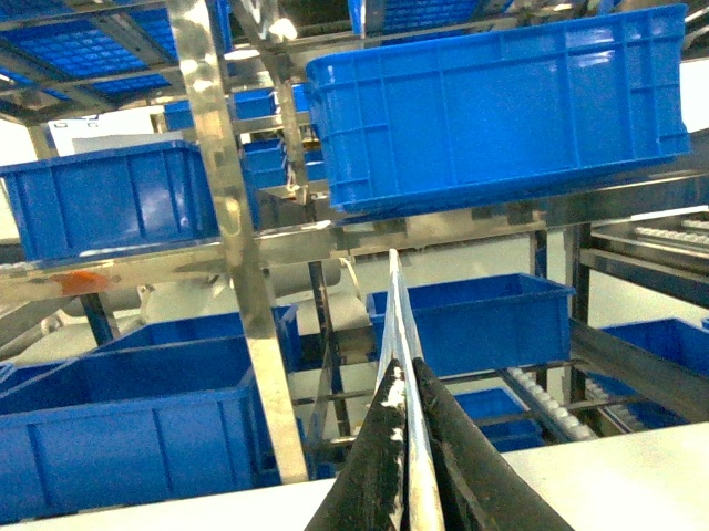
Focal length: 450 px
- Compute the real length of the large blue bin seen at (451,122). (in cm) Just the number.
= 39.9
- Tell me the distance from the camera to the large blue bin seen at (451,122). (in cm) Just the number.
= 48.5
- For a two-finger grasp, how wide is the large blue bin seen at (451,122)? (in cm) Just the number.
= 17.3
